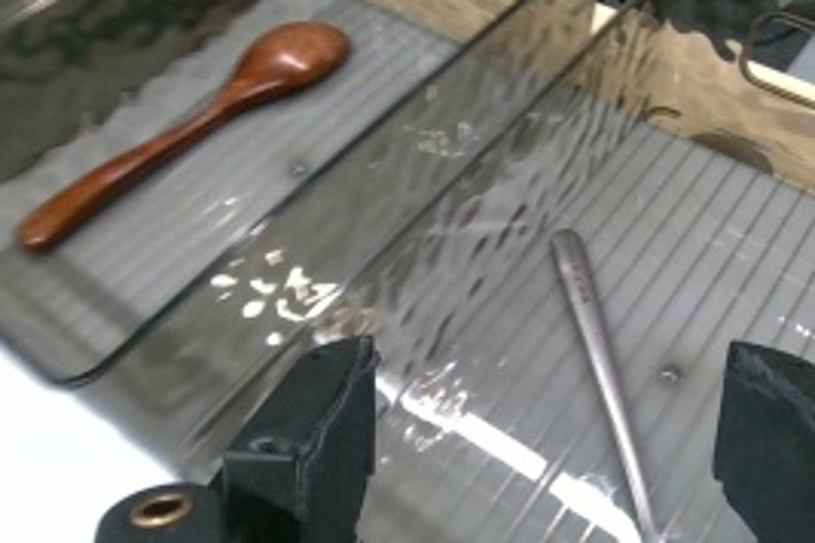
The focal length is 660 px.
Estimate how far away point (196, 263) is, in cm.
27.2
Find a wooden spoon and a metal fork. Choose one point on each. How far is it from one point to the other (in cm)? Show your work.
Wooden spoon: at (288, 56), depth ≈ 32.1 cm
Metal fork: at (615, 428), depth ≈ 22.8 cm
Offset in the image plane ≈ 21.8 cm
Depth offset = 32.1 - 22.8 = 9.3 cm
Straight-line distance = √(offset in the image plane² + depth offset²) = √(21.8² + 9.3²) = 23.7 cm
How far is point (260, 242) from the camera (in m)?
0.19
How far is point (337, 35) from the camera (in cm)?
33.2
